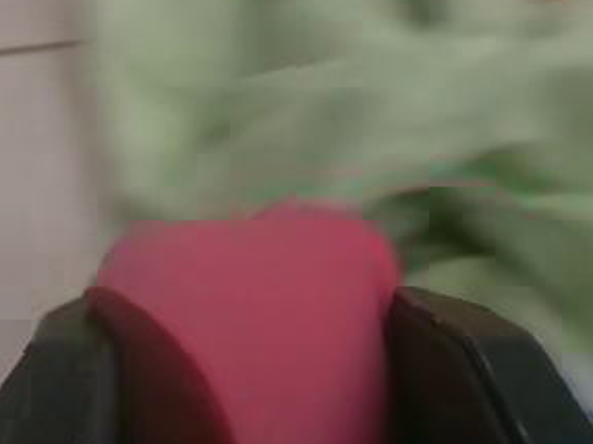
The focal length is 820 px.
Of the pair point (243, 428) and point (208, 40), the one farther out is point (208, 40).
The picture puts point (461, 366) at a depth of 7 cm.
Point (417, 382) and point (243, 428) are 2 cm apart.
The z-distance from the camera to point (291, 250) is 9 cm.
